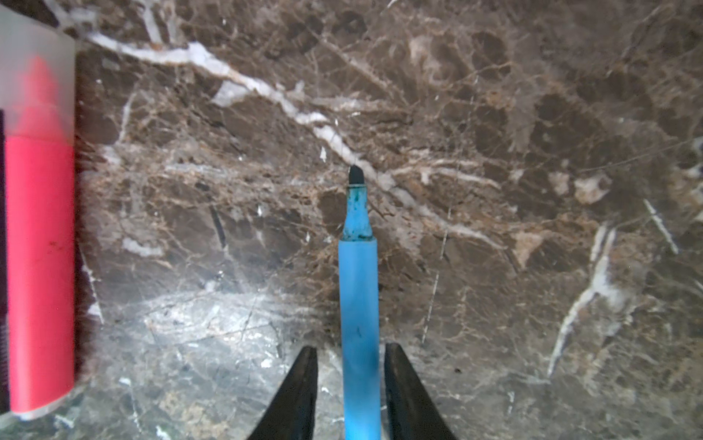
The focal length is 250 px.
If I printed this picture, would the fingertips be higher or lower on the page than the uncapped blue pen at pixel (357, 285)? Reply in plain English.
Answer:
The fingertips are lower in the picture.
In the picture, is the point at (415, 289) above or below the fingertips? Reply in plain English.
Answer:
In the picture, the point at (415, 289) is above the fingertips.
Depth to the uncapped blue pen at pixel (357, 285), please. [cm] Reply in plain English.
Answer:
Relative to the camera, the uncapped blue pen at pixel (357, 285) sits at a depth of 9.2 cm.
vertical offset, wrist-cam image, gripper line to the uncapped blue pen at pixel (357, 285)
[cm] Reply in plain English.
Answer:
From the hand camera's perspective, the uncapped blue pen at pixel (357, 285) is offset from the gripper centerline by 2.6 cm up.
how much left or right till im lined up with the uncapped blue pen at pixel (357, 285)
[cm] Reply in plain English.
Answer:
The sideways correction needed to align the end effector with the uncapped blue pen at pixel (357, 285) is 0.2 cm right.
